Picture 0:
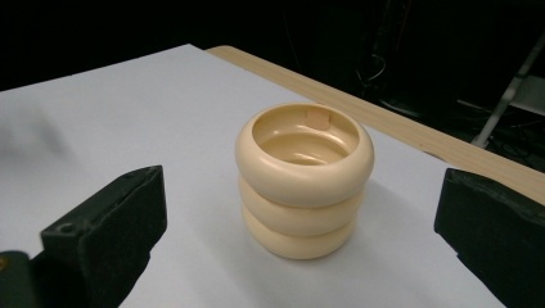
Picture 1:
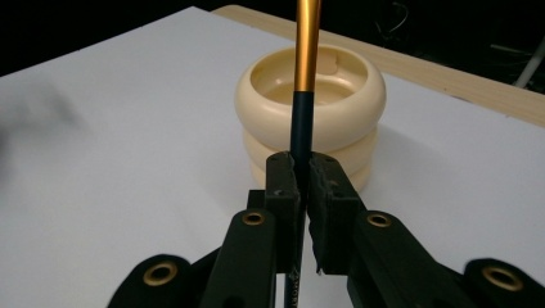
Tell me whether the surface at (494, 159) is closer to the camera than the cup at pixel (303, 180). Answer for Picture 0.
no
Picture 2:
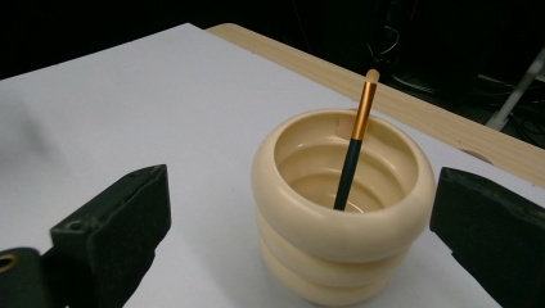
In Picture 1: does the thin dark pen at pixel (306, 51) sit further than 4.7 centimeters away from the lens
yes
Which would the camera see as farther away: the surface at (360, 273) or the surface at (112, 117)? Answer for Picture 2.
the surface at (112, 117)
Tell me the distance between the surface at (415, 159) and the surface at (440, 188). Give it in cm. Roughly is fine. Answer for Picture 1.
3 centimeters
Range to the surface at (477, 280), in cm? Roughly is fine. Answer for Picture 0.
22 centimeters
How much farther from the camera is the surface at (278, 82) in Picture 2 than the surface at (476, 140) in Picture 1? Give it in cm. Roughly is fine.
14 centimeters
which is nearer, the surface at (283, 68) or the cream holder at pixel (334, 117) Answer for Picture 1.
the cream holder at pixel (334, 117)
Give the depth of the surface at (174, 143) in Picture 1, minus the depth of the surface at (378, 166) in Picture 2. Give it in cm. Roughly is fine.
11 centimeters
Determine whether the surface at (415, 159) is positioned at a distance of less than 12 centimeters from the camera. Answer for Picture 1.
no
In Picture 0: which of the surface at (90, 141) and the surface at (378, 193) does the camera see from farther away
the surface at (90, 141)
